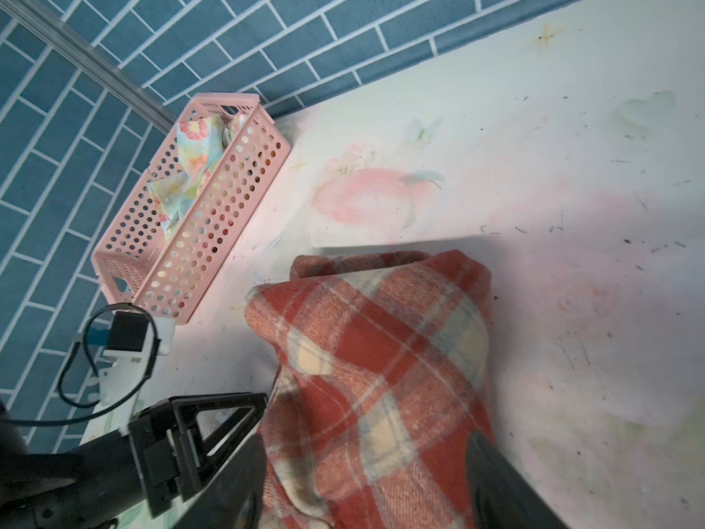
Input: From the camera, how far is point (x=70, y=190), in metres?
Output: 0.541 metres.
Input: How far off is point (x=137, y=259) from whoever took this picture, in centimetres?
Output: 58.3 centimetres.
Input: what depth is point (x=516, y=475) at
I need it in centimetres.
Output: 7.1 centimetres.
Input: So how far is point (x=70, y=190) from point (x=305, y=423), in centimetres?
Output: 59.8 centimetres.
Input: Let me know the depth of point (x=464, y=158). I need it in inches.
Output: 12.2 inches.
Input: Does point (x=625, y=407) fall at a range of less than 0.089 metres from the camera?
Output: No.
